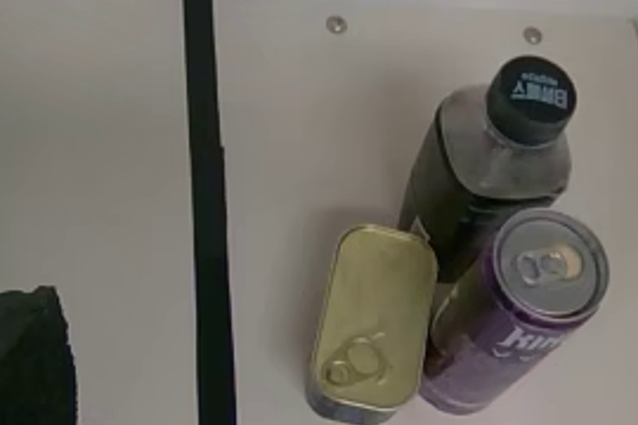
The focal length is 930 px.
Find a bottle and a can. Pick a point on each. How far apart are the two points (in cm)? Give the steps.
Bottle: at (492, 159), depth ≈ 44.7 cm
Can: at (535, 286), depth ≈ 40.0 cm
Offset in the image plane ≈ 6.2 cm
Depth offset = 44.7 − 40.0 = 4.7 cm
Distance = √(offset in the image plane² + depth offset²) = √(6.2² + 4.7²) = 7.8 cm
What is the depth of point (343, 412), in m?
0.481
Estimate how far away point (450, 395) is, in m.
0.500
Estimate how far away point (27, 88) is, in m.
0.537
